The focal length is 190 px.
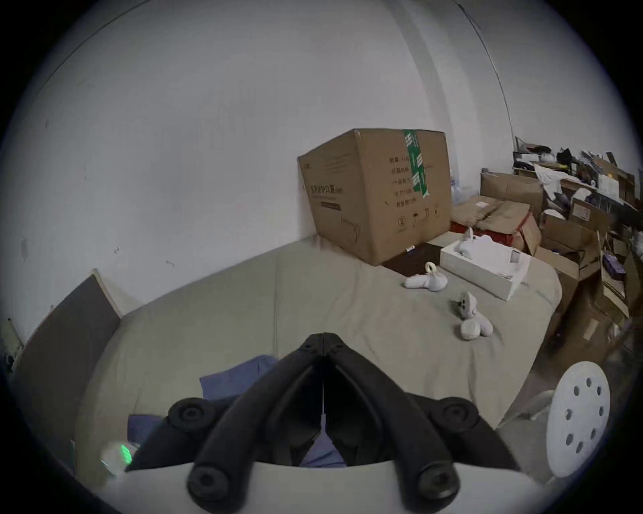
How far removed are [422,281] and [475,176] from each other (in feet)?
6.177

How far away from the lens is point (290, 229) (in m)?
1.138

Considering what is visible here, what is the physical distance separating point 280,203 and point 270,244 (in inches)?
9.88

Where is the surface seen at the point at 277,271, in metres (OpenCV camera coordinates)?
(-0.198, 0.065, 0.834)

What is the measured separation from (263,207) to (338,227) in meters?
0.459

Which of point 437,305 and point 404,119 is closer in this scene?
point 437,305

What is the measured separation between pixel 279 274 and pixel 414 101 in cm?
175.2

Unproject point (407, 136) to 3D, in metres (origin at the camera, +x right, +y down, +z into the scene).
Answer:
(0.323, -0.453, 0.574)

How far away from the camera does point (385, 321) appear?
44.4 cm

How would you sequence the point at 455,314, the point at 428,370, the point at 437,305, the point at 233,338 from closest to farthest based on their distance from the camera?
the point at 428,370
the point at 455,314
the point at 437,305
the point at 233,338

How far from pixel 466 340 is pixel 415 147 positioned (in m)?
0.674

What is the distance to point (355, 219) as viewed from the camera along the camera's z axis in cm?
71.8

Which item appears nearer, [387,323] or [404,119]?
[387,323]

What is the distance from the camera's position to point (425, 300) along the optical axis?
0.471m

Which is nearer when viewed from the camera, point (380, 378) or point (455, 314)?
point (380, 378)

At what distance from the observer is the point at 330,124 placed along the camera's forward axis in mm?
1004

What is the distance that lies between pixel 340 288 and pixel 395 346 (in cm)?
28.2

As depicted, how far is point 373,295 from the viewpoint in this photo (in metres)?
0.545

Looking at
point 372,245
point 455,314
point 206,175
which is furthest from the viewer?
point 206,175

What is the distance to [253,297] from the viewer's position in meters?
0.676

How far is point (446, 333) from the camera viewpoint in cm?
35.3

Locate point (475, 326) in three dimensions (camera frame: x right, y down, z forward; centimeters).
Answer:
(34.2, 15.3, 31.3)

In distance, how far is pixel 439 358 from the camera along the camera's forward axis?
1.005 feet
